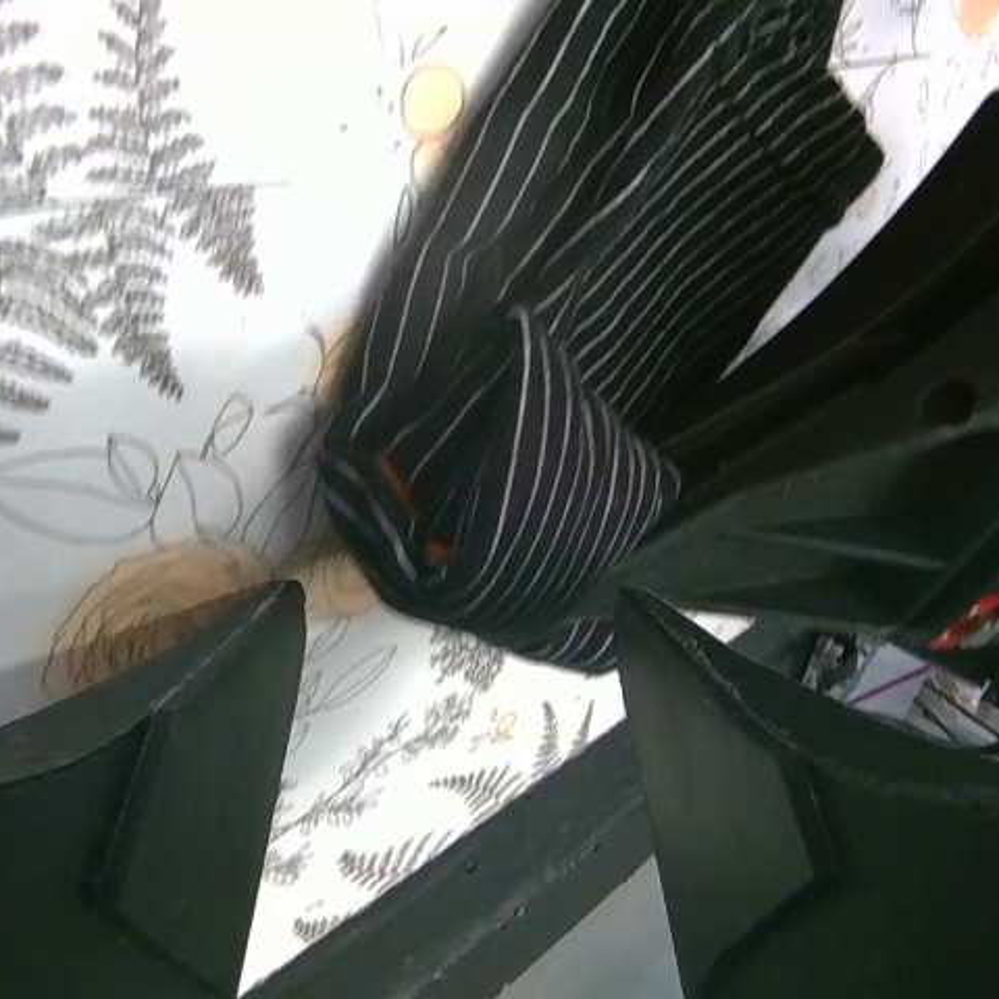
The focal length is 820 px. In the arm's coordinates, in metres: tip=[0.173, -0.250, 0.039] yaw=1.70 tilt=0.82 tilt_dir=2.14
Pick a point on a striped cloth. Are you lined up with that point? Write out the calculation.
Striped cloth: pixel (662, 155)
Going straight down, the gripper lands at: (457, 605)
Offset right in the image ≈ 0.060 m
Offset up in the image ≈ 0.070 m
Image right, in the arm's axes = (cos(yaw), sin(yaw)) = (cos(1.70), sin(1.70)) = (-0.129, 0.992)
Image up, in the arm's axes = (-sin(yaw), cos(yaw)) = (-0.992, -0.129)
Move = offset right × image right + offset up × image up = 0.060 × (-0.129, 0.992) + 0.070 × (-0.992, -0.129) = (-0.077, 0.050) m
Goal = tip + move = (0.173, -0.250) + (-0.077, 0.050) = (0.096, -0.200) m
Distance to move = √((-0.077)² + 0.050²) = 0.092 m
Lined up (within 0.02 m)? 0.092 ≥ 0.02, so no
